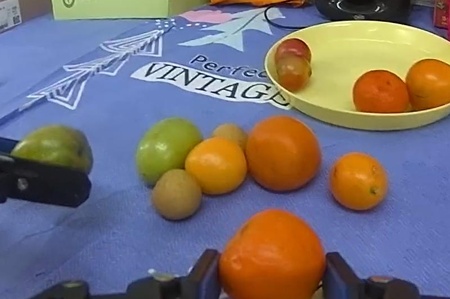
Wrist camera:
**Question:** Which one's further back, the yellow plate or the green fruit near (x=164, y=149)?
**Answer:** the yellow plate

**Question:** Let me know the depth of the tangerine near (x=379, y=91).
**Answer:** 284 millimetres

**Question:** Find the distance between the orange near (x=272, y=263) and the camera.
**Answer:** 123 millimetres

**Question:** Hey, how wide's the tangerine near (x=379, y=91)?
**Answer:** 41 millimetres

